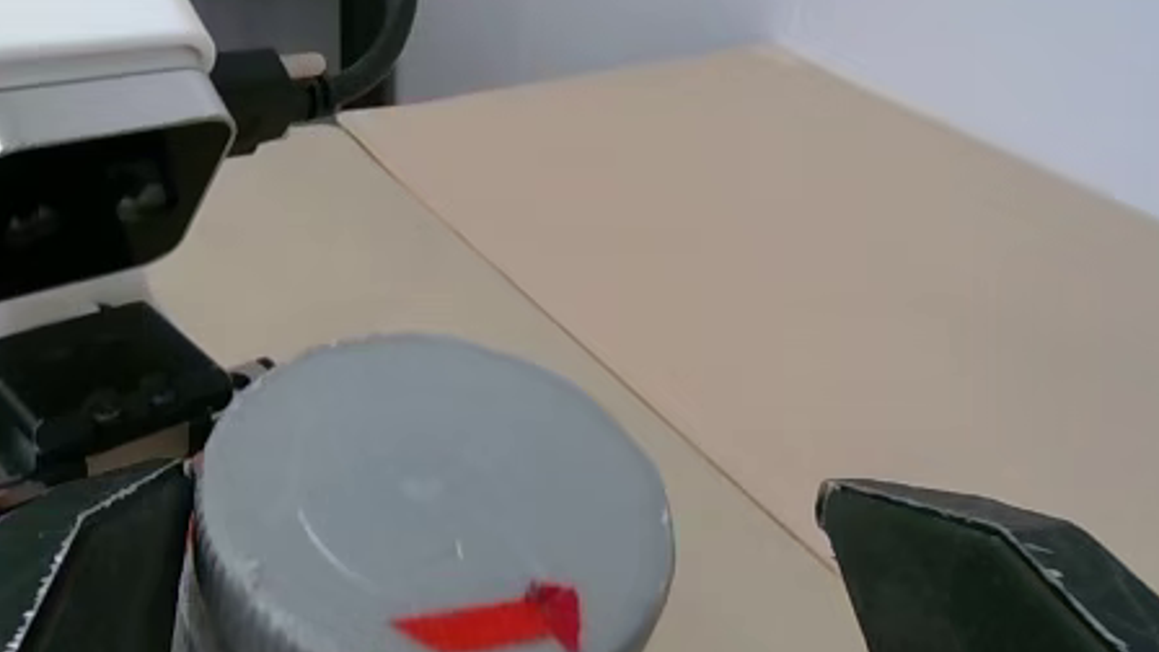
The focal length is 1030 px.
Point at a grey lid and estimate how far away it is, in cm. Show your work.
Pixel: (428, 521)
Opposite edges: (197, 542), (671, 542)
Apparent span = 671 - 197 = 474 px
True span: about 4.3 cm
Distance from the camera = focal length * true span / apparent span = 1030 * 4.3 / 474 = 9.3 cm
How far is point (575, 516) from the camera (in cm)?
9.6
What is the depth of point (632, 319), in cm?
47.8
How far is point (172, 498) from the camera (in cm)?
9.0
